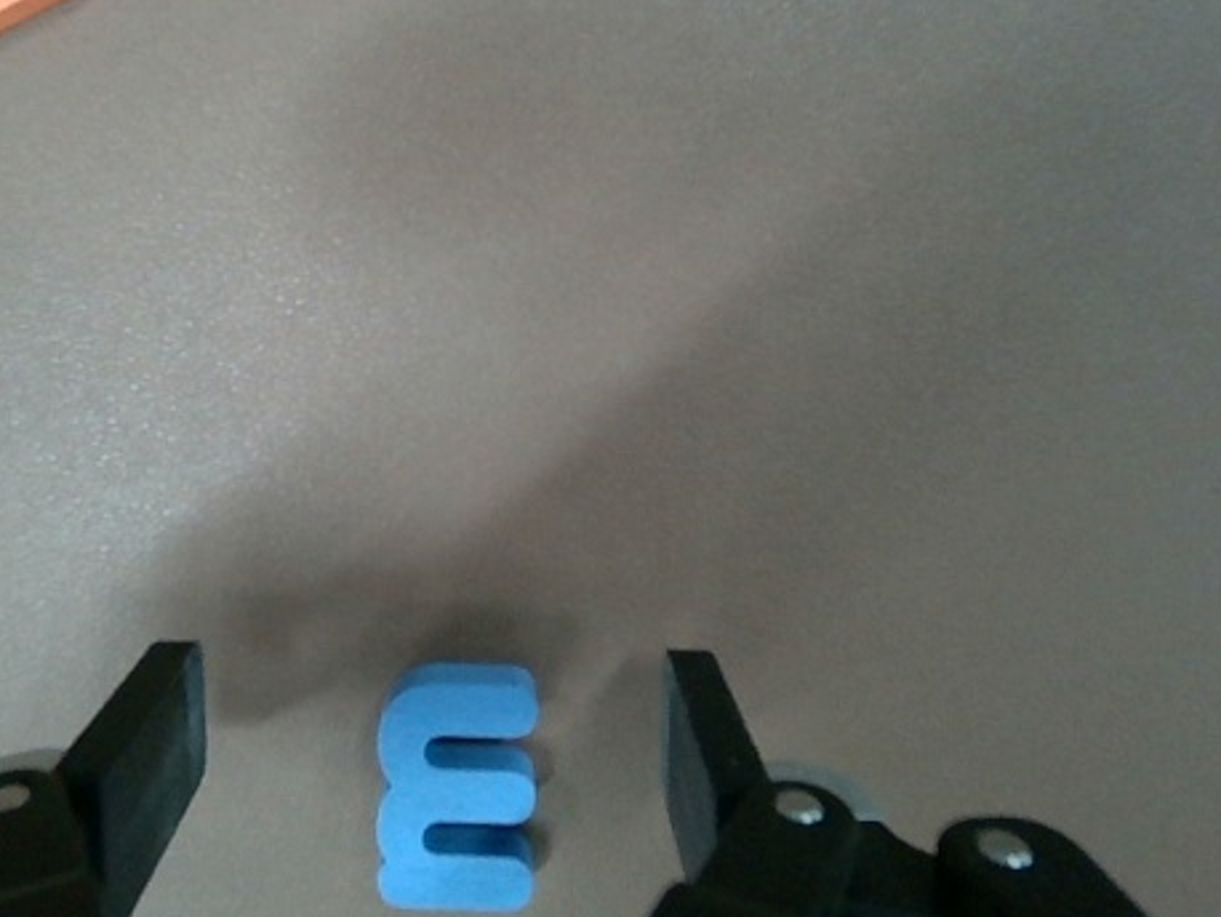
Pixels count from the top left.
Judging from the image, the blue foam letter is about 3.8 centimeters long.
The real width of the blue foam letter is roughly 2.2 centimeters.
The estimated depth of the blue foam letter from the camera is 15.6 centimeters.
